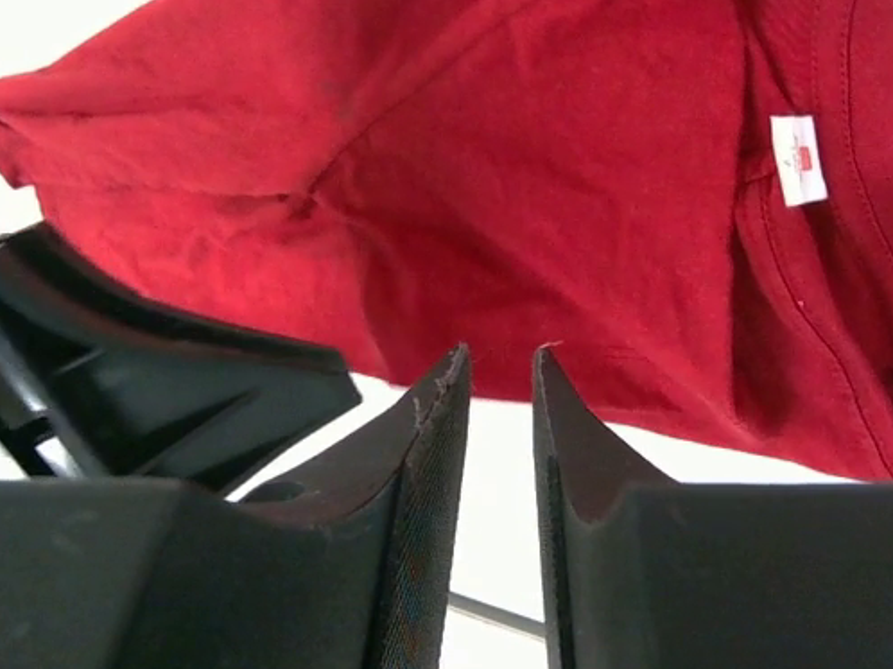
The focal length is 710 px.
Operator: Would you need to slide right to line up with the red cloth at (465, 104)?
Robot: No.
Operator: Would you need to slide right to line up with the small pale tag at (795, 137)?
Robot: Yes.
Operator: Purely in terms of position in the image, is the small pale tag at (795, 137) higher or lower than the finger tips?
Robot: Higher.
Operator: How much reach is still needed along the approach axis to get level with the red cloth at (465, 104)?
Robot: 13.7 cm.
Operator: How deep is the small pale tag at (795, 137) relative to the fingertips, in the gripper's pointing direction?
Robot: 8.1 cm.
